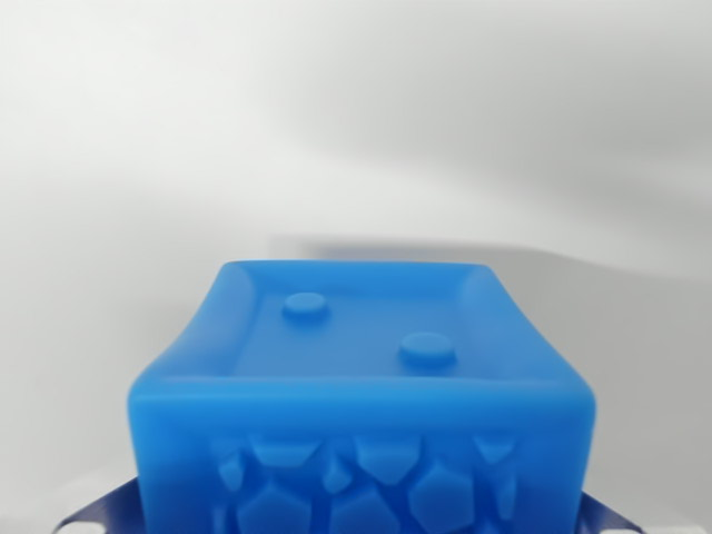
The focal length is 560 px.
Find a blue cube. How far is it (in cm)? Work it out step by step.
Position in the image: (332, 397)
Edge pixels: (130, 397), (592, 397)
Apparent size = 592 - 130 = 462 px
Real size: about 5.8 cm
Distance from the camera = focal length * real size / apparent size = 560 * 5.8 / 462 = 7.0 cm
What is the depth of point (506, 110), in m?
0.127
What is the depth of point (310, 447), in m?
0.072
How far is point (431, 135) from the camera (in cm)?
12.9
